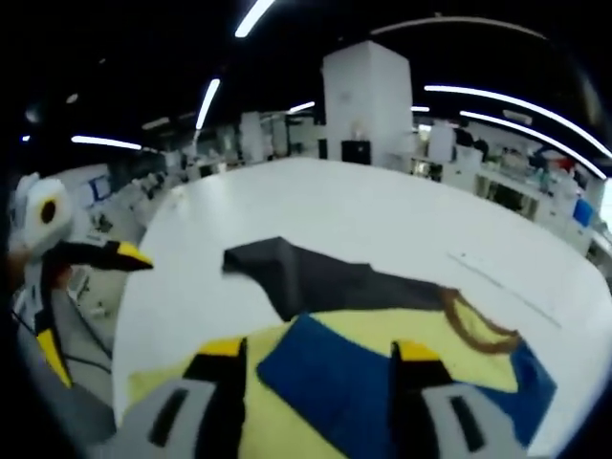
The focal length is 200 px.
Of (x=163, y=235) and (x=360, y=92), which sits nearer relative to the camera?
(x=163, y=235)

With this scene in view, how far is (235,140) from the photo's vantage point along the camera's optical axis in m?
4.858

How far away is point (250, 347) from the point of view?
0.191 m

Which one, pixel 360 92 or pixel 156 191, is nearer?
pixel 360 92

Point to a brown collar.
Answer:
(478, 331)

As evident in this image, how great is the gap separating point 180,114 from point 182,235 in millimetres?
5795

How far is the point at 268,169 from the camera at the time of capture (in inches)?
48.42

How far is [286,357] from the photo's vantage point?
0.585 feet

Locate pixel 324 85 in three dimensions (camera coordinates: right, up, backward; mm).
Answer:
(149, 2524, -2375)

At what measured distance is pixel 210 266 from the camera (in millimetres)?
327

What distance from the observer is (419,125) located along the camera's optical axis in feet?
14.842

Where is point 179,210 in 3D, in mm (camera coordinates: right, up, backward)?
(-530, 142, -643)

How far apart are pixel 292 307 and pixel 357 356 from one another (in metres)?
0.100

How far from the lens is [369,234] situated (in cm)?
39.7

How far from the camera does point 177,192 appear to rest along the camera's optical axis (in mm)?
725

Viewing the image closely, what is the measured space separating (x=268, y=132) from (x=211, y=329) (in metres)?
6.282

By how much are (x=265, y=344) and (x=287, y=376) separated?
0.047 meters

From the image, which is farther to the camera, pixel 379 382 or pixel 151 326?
pixel 151 326
